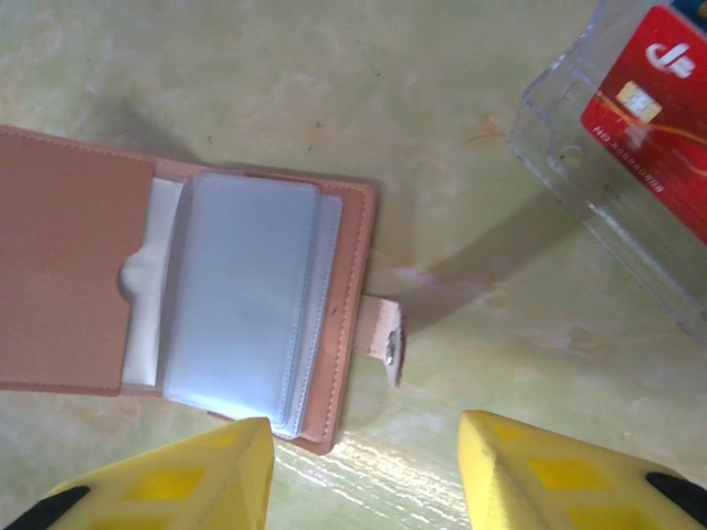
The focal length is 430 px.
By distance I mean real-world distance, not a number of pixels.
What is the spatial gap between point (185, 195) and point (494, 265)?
129mm

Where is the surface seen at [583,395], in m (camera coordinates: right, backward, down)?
(0.074, -0.139, 0.042)

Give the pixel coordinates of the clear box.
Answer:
[574,189]

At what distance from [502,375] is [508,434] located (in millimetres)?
74

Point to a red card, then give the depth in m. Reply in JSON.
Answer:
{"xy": [653, 110], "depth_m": 0.107}

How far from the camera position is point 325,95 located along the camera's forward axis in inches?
6.79

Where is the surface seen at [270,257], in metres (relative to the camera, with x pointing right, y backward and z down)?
(-0.034, -0.169, -0.003)

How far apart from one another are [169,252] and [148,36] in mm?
108

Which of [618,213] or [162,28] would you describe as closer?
[618,213]

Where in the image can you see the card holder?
(77, 276)

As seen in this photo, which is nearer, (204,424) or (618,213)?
(618,213)

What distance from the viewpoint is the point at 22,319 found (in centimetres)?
16.2

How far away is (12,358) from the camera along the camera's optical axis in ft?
0.542

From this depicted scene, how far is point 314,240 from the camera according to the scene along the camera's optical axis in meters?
0.169

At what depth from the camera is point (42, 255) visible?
0.516 feet

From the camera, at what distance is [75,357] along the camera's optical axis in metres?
0.173

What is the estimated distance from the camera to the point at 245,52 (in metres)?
0.186

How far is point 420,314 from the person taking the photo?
158 mm

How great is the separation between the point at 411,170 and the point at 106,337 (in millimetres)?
141
